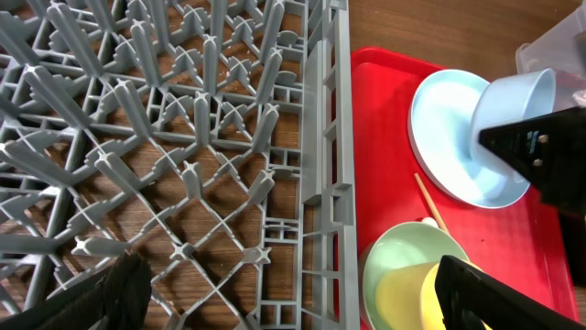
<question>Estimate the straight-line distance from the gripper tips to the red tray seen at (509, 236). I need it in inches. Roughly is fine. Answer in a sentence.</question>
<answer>That's about 15 inches.</answer>
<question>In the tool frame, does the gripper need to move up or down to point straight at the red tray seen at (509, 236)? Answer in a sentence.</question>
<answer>Shift down.</answer>
